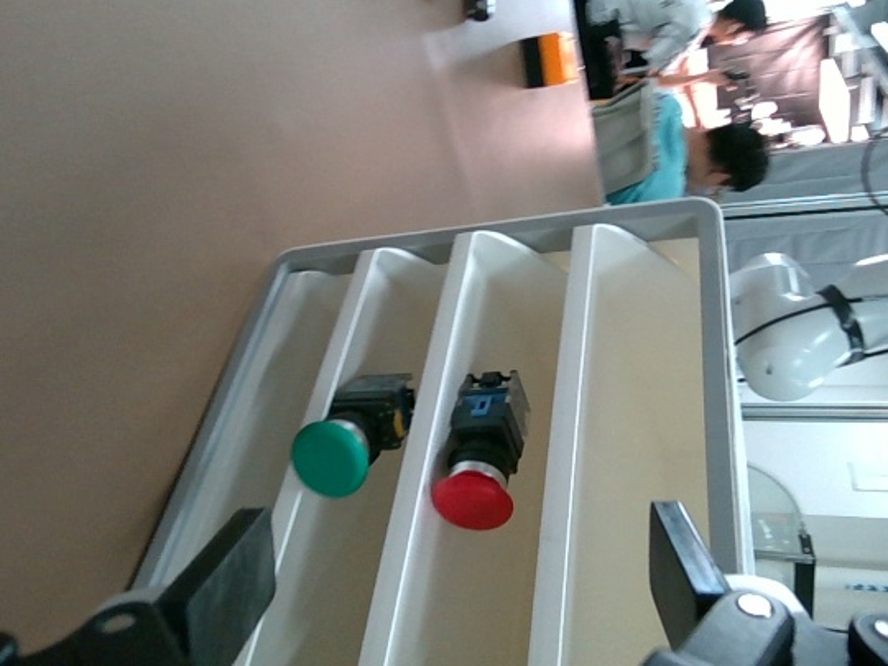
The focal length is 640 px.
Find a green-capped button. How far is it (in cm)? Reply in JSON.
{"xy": [352, 439], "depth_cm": 29.2}
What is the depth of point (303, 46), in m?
0.47
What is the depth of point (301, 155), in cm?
46.7
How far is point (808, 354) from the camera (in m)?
0.90
